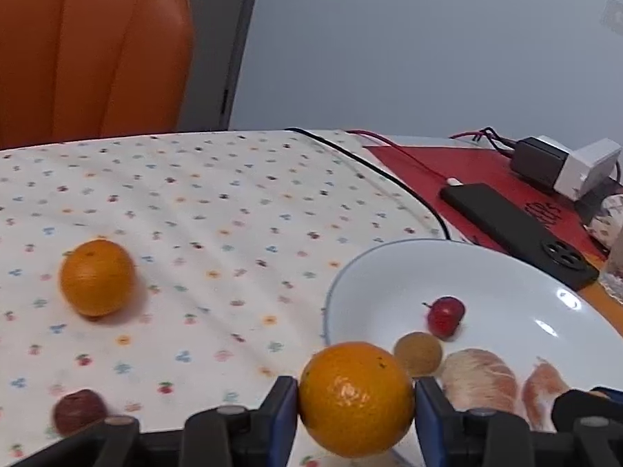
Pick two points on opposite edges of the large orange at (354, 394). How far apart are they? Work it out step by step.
Actual span ≈ 3.4 cm
Endpoints: (350, 342), (360, 456)
Apparent span = √((360 − 350)² + (456 − 342)²) = 114 px
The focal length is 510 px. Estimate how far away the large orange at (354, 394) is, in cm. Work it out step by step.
Distance = focal length × actual span ÷ apparent span = 510 × 3.4 ÷ 114 = 15.2 cm
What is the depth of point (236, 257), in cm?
33.5
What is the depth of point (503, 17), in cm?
92.4
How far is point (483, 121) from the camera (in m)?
1.021
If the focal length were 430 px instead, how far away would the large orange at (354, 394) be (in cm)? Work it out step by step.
Distance = focal length × actual span ÷ apparent span = 430 × 3.4 ÷ 114 = 12.8 cm
